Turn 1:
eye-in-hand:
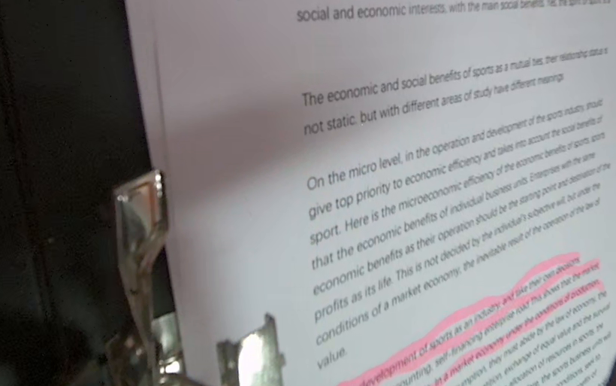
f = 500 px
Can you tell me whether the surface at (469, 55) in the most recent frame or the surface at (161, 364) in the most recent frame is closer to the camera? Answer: surface at (161, 364) in the most recent frame
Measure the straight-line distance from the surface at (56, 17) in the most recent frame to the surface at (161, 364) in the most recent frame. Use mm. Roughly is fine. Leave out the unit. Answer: 70
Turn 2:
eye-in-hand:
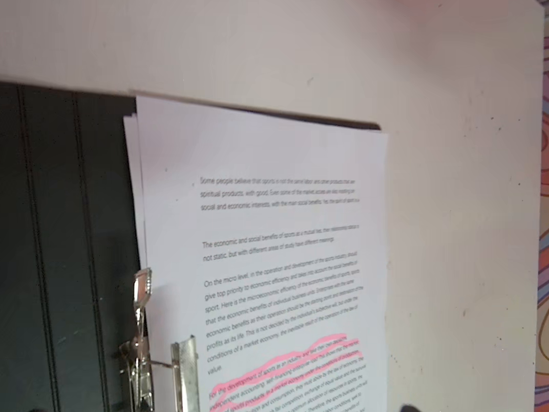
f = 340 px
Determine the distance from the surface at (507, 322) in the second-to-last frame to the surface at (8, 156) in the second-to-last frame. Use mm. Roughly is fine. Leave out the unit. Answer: 165
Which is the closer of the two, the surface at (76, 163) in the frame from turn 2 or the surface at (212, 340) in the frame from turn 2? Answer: surface at (76, 163) in the frame from turn 2
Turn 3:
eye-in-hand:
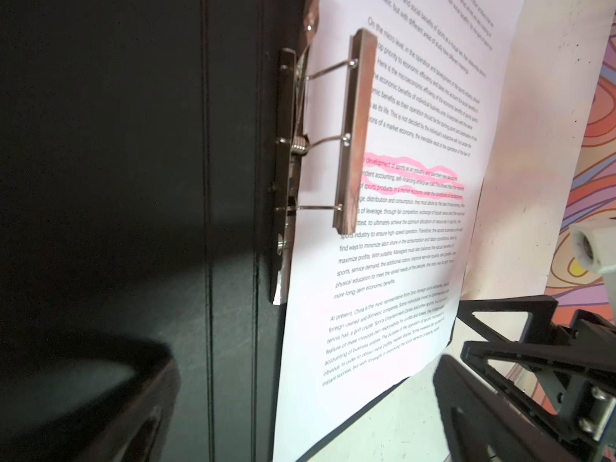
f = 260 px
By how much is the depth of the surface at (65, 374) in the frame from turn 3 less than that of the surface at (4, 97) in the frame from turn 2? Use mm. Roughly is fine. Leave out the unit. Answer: 40
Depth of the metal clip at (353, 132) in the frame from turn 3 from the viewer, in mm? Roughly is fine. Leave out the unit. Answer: 100
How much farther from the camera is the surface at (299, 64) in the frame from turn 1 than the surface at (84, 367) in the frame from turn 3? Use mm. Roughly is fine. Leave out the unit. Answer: 39
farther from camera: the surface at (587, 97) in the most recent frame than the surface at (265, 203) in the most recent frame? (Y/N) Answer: Y.
